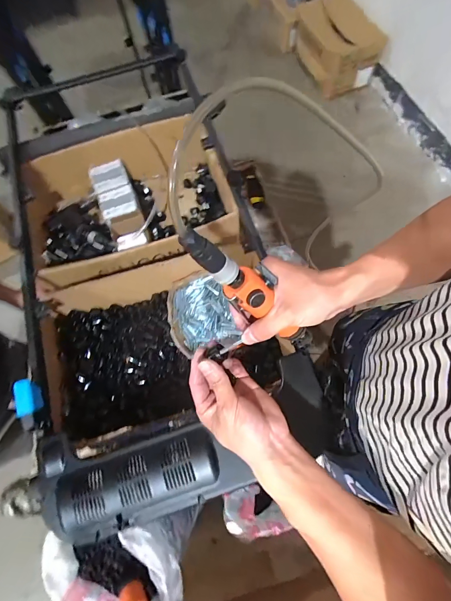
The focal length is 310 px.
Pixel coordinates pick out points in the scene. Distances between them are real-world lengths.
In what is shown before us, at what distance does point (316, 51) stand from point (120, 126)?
1.961 metres

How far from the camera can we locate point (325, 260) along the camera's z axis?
174.2 cm

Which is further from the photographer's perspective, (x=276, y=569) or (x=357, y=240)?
(x=357, y=240)

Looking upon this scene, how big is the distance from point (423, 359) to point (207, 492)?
1.208ft

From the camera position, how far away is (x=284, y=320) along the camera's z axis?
0.322 meters

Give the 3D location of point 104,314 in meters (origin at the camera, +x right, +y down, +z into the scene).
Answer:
(-0.303, 0.036, 0.777)

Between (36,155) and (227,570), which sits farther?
(36,155)

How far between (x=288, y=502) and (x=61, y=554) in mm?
473

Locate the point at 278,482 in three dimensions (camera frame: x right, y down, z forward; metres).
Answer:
(0.055, 0.188, 0.322)

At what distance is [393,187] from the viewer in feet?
5.907

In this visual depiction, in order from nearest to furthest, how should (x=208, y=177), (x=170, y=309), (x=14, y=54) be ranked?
(x=170, y=309), (x=208, y=177), (x=14, y=54)

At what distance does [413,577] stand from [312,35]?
267.2cm

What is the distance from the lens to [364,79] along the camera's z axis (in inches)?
88.23

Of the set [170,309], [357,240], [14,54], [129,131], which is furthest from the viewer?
[357,240]

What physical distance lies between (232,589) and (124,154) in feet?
3.729

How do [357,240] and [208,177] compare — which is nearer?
[208,177]

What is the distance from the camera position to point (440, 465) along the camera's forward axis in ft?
0.778

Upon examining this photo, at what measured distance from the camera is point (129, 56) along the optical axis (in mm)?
2152

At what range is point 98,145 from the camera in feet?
2.756

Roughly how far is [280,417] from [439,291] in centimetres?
21.7

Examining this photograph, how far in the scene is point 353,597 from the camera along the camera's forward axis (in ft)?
0.960

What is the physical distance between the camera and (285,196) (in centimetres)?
179.0

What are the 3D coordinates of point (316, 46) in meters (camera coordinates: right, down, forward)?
(0.596, -1.667, 2.042)
